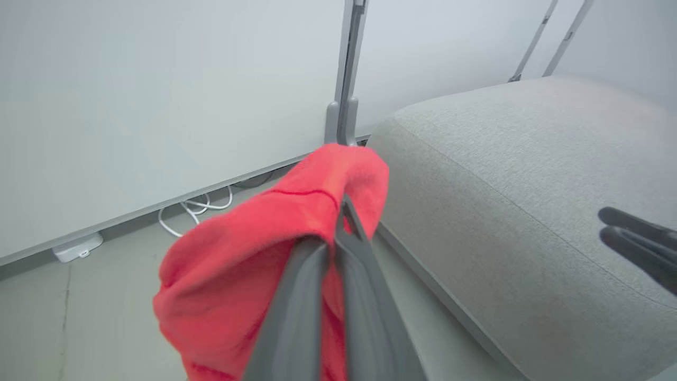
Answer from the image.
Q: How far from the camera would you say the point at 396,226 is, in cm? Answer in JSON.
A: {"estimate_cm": 55.7}
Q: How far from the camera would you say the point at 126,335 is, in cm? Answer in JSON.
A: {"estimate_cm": 48.0}
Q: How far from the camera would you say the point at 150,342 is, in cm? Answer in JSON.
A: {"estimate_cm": 47.6}
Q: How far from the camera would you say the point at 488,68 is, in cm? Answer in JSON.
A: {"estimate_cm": 113.2}
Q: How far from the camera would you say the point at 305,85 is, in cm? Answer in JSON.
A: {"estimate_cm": 68.4}
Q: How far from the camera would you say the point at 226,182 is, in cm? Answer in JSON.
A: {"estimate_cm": 71.5}
